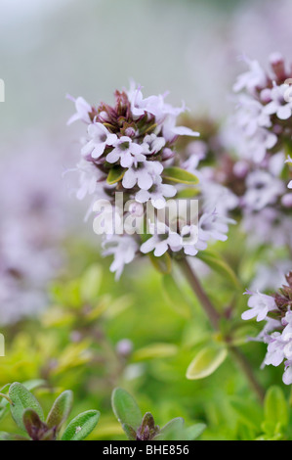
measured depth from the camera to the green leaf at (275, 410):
12 centimeters.
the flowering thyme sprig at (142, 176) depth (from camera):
11 centimeters.
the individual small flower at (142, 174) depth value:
11 centimeters.
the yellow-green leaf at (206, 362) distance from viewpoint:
12 centimeters.
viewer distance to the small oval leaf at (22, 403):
11 centimeters.
